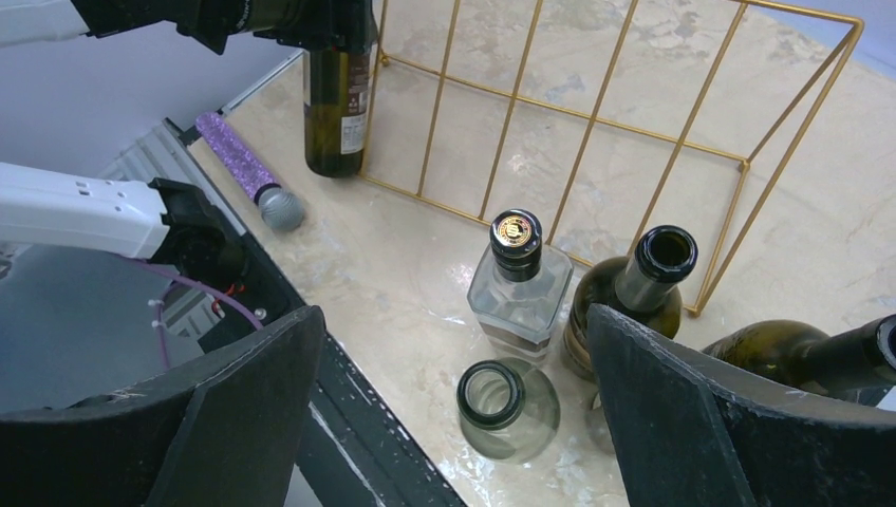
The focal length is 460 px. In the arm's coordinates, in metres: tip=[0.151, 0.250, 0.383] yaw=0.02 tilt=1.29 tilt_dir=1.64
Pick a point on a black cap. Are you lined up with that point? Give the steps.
Black cap: at (515, 235)
Spot straight below the gripper: (476, 383)
Offset right in the picture ≈ 0.021 m
Offset up in the picture ≈ 0.083 m
Picture right, in the arm's axes = (cos(yaw), sin(yaw)) = (cos(0.02), sin(0.02)) = (1.000, 0.020)
Picture up, in the arm's axes = (-sin(yaw), cos(yaw)) = (-0.020, 1.000)
Move = offset right · picture right + offset up · picture up = 0.021 · (1.000, 0.020) + 0.083 · (-0.020, 1.000) = (0.019, 0.083) m
New position = tip + move = (0.151, 0.250) + (0.019, 0.083) = (0.170, 0.333) m
Distance to move = √(0.019² + 0.083²) = 0.085 m
Lined up (within 0.02 m)? 0.085 ≥ 0.02, so no
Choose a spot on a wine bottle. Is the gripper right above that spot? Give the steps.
Wine bottle: at (337, 71)
Spot straight below the gripper: (476, 383)
Offset right in the picture ≈ -0.164 m
Offset up in the picture ≈ 0.373 m
Picture right, in the arm's axes = (cos(yaw), sin(yaw)) = (cos(0.02), sin(0.02)) = (1.000, 0.020)
Picture up, in the arm's axes = (-sin(yaw), cos(yaw)) = (-0.020, 1.000)
Move = offset right · picture right + offset up · picture up = -0.164 · (1.000, 0.020) + 0.373 · (-0.020, 1.000) = (-0.171, 0.370) m
New position = tip + move = (0.151, 0.250) + (-0.171, 0.370) = (-0.020, 0.620) m
Distance to move = √((-0.171)² + 0.370²) = 0.408 m
Lined up (within 0.02 m)? 0.408 ≥ 0.02, so no
